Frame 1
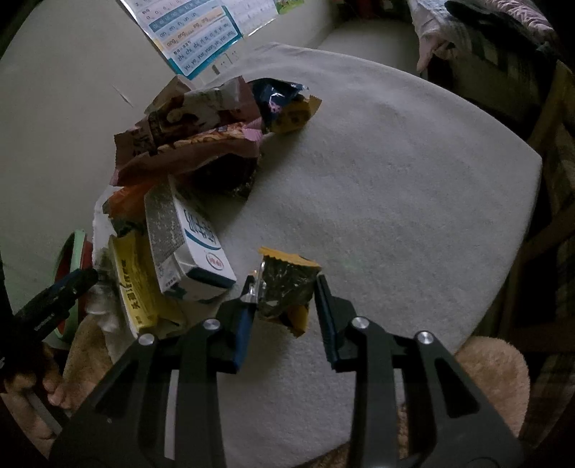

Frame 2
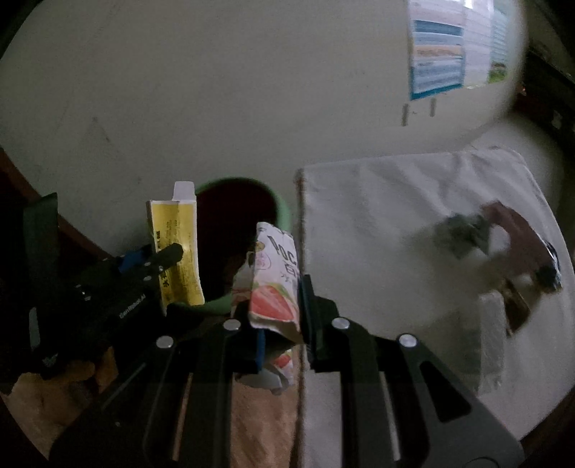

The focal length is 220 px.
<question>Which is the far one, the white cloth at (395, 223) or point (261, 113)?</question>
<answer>Probably point (261, 113).</answer>
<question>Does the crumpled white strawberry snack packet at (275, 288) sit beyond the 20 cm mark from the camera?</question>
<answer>Nope</answer>
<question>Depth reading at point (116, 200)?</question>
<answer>It's roughly 40.3 cm from the lens.</answer>
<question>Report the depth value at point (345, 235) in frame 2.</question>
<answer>Roughly 29.5 cm.</answer>
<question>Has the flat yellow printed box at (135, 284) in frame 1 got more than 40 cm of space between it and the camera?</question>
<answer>Nope</answer>
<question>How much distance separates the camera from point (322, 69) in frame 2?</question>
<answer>Around 39.7 cm.</answer>
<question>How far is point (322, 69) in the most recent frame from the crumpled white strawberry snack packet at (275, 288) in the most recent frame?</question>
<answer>That's roughly 49.0 cm.</answer>
